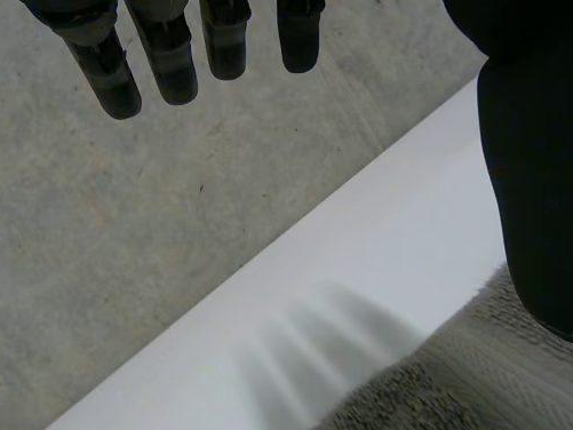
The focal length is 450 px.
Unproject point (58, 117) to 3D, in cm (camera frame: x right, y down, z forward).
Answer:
(-22.5, -9.6, 46.5)

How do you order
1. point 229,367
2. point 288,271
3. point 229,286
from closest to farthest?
point 229,367
point 288,271
point 229,286

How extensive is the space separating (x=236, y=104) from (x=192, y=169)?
0.288ft

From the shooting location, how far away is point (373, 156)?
0.570m

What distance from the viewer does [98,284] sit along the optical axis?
1.608 ft

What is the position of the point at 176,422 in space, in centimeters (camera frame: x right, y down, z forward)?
(-7.8, 14.8, 31.6)

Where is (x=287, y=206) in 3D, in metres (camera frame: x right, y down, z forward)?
(0.002, -0.010, 0.543)

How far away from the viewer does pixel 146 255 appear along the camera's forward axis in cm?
50.2

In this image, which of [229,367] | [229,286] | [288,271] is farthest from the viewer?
[229,286]

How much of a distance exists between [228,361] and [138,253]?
0.203 m

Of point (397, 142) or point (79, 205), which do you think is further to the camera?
point (397, 142)

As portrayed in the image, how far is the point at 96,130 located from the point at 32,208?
0.101 metres

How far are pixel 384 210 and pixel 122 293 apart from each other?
0.974ft

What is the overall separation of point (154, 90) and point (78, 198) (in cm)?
13.7

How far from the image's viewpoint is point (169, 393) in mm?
364

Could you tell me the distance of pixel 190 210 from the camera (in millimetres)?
511

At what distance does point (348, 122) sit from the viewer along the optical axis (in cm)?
55.6

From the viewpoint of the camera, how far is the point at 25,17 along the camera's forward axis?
450mm

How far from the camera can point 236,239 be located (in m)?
0.529

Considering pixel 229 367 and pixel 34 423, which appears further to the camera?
pixel 34 423

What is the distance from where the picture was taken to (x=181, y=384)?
0.365 meters

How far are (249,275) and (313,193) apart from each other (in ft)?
0.429

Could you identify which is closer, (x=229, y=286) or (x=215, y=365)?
(x=215, y=365)
